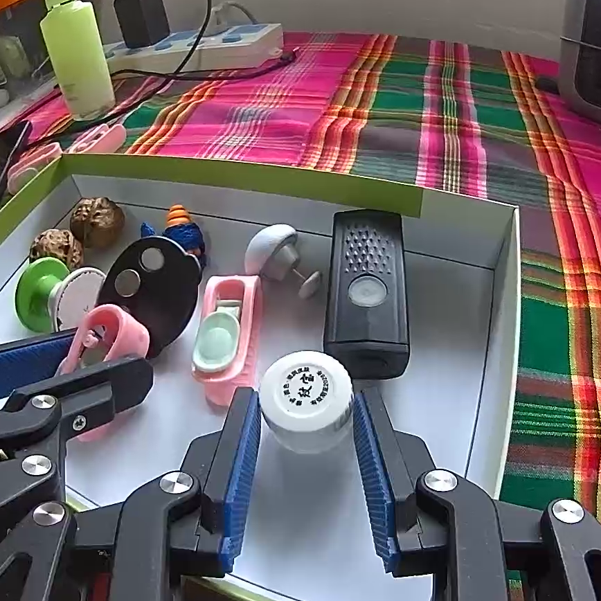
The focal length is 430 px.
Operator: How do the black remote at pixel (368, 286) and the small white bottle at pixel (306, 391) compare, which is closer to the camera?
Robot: The small white bottle, it seems.
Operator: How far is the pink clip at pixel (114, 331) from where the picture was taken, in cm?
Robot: Around 14 centimetres.
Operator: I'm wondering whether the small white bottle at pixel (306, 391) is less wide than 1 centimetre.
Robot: no
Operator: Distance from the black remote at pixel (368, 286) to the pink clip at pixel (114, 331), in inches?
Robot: Roughly 4 inches.
